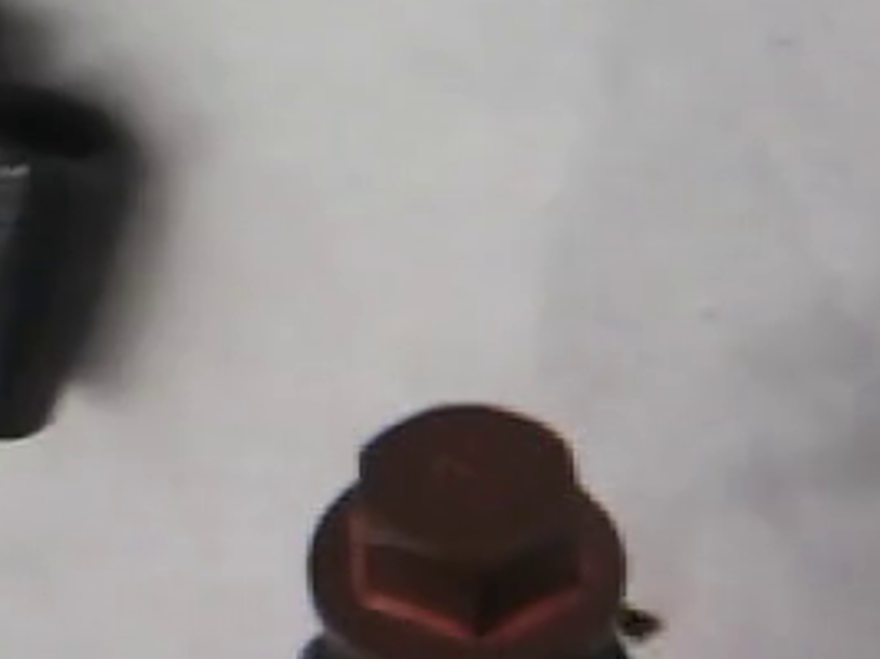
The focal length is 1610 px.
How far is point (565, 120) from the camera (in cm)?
13.8
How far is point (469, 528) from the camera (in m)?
0.088
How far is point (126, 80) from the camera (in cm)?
15.8
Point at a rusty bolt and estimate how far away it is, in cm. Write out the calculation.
Location: (466, 565)
Edges: (333, 627), (580, 488)
Size in pixels = sqrt((580 - 333)^2 + (627 - 488)^2) = 283 px
Physical size ≈ 1.6 cm
Depth = focal length * physical size / size in pixels = 1610 * 1.6 / 283 = 9.1 cm
